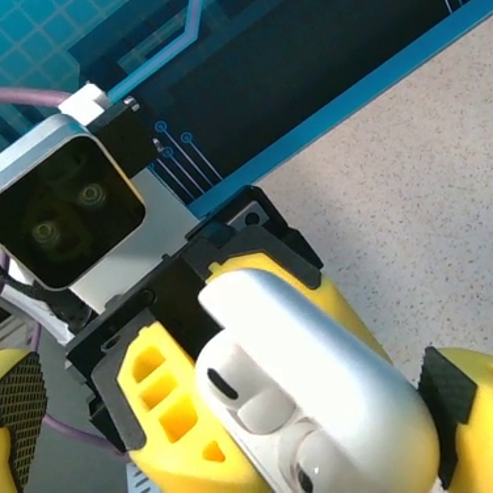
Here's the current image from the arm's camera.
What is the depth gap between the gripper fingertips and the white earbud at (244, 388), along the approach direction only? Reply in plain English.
The axial distance from the jaws to the white earbud at (244, 388) is 0.010 meters.
